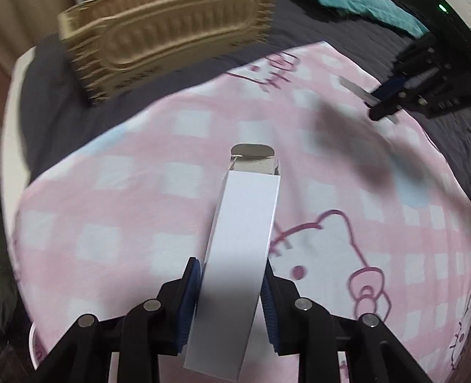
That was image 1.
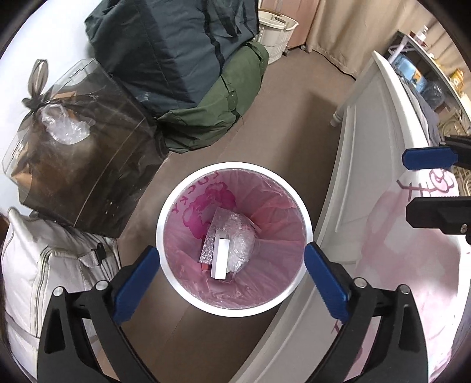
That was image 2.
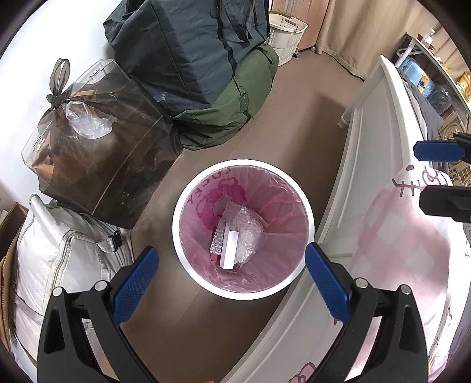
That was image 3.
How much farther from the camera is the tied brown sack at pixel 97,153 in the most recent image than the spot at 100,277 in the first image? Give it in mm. 147 millimeters
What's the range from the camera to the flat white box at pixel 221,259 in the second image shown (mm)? 424 millimeters
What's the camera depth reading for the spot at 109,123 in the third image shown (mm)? 277 millimeters
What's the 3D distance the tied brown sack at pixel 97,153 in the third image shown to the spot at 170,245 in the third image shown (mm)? 365 millimeters
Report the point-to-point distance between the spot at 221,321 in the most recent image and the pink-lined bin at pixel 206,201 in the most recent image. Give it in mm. 395 millimeters
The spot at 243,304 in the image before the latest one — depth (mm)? 256 millimeters
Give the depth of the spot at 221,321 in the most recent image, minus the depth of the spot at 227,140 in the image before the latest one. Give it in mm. -178 millimeters
